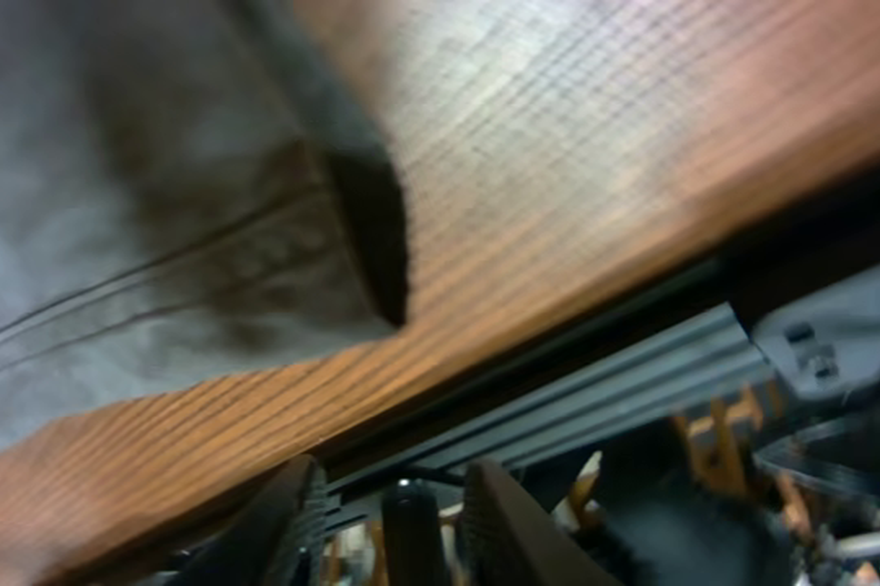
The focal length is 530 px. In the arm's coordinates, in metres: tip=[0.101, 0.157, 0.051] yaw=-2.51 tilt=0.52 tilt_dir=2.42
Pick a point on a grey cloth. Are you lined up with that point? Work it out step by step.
Grey cloth: pixel (142, 218)
Where the gripper would land: (363, 237)
Error right in the image ≈ -0.047 m
Error up in the image ≈ 0.016 m
Image right, in the arm's axes = (cos(yaw), sin(yaw)) = (cos(-2.51), sin(-2.51)) = (-0.807, -0.590)
Image up, in the arm's axes = (-sin(yaw), cos(yaw)) = (0.590, -0.807)
Move = error right × image right + error up × image up = -0.047 × (-0.807, -0.590) + 0.016 × (0.590, -0.807) = (0.047, 0.015) m
New position = tip + move = (0.101, 0.157) + (0.047, 0.015) = (0.148, 0.172) m
Length of the move = √(0.047² + 0.015²) = 0.049 m
Lined up (within 0.02 m)? 0.049 ≥ 0.02, so no
